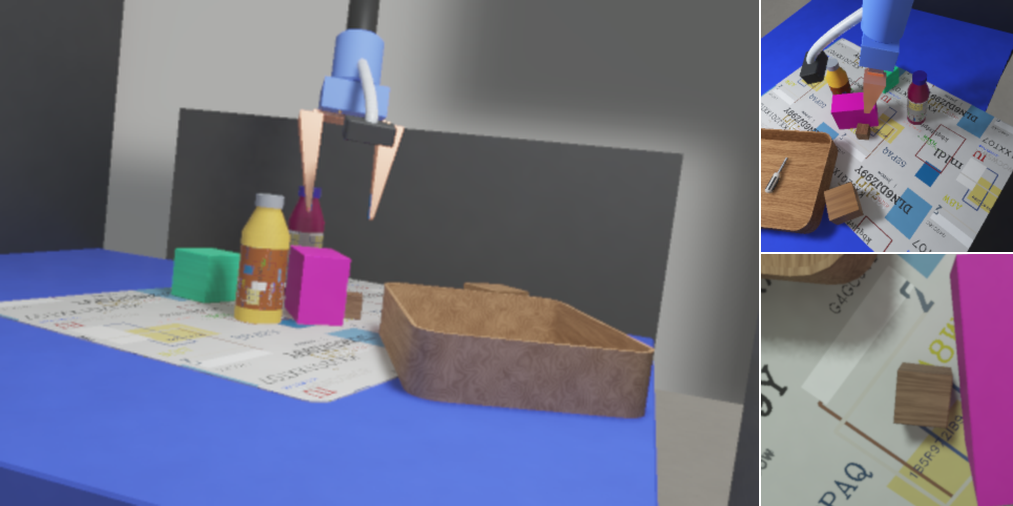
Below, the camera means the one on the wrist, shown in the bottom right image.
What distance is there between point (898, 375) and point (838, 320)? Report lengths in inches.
2.1

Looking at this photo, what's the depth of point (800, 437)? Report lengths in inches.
9.0

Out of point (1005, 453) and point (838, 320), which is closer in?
point (1005, 453)

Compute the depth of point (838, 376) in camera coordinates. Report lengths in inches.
8.6

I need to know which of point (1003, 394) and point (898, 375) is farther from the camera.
point (898, 375)

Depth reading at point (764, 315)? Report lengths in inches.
8.5

